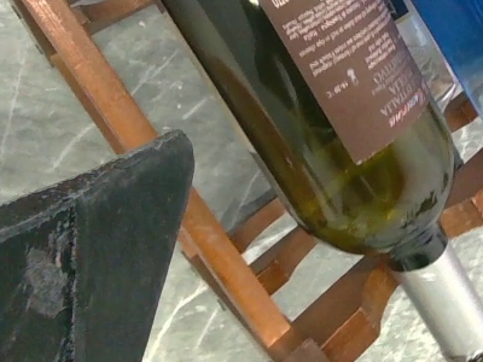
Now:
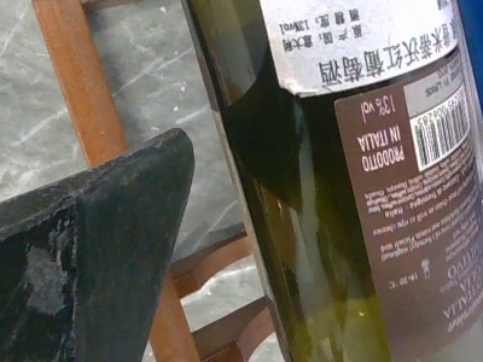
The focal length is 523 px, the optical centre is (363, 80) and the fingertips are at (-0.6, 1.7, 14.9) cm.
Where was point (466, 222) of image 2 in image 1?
[379, 40]
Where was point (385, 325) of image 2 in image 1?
[335, 129]
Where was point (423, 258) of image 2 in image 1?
[347, 68]
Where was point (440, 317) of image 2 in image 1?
[379, 115]
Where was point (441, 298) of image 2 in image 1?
[375, 99]
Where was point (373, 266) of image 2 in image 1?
[309, 81]
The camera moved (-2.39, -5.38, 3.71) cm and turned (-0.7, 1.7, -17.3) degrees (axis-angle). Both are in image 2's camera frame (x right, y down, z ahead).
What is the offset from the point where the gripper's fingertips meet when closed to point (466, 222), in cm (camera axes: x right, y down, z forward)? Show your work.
Same point in image 1: (379, 40)
Lens distortion: small
Without the rotation = (379, 40) rotated by (0.7, -1.7, 17.3) degrees = (376, 38)
Parallax in y = 38 − 222 = -184 px
Pixels from centre = 38 − 80 = -42 px
Depth = (focal length × move down − pixels from centre × move ahead) ÷ parallax = (523 × (-5.38) − (-42) × 3.71) ÷ (-184) = (-2813.74 − (-155.82)) ÷ (-184) = -2657.92 ÷ (-184) = 14.4 cm
Right of the camera = (x − centre x) × depth ÷ focal length = (466 − 363) × 14.4 ÷ 523 = 2.8 cm
Down from the camera = (y − centre y) × depth ÷ focal length = (222 − 80) × 14.4 ÷ 523 = 3.9 cm
From the fingertips = (right, down, depth) − fingertips = (2.8, 3.9, 14.4) − (-0.6, 1.7, 14.9) = (3.4, 2.2, -0.5) cm
Between the fingers? maybe
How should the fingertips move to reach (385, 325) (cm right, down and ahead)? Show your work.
Same point in image 1: (335, 129)
Lens distortion: small
Without the rotation = (335, 129) rotated by (0.7, -1.7, 17.3) degrees = (307, 110)
Parallax in y = 110 − 325 = -215 px
Pixels from centre = 110 − 80 = 30 px
Depth = (focal length × move down − pixels from centre × move ahead) ÷ parallax = (523 × (-5.38) − 30 × 3.71) ÷ (-215) = (-2813.74 − 111.3) ÷ (-215) = -2925.04 ÷ (-215) = 13.6 cm
Right of the camera = (x − centre x) × depth ÷ focal length = (385 − 363) × 13.6 ÷ 523 = 0.6 cm
Down from the camera = (y − centre y) × depth ÷ focal length = (325 − 80) × 13.6 ÷ 523 = 6.4 cm
From the fingertips = (right, down, depth) − fingertips = (0.6, 6.4, 13.6) − (-0.6, 1.7, 14.9) = (1.2, 4.7, -1.3) cm
Between the fingers? no
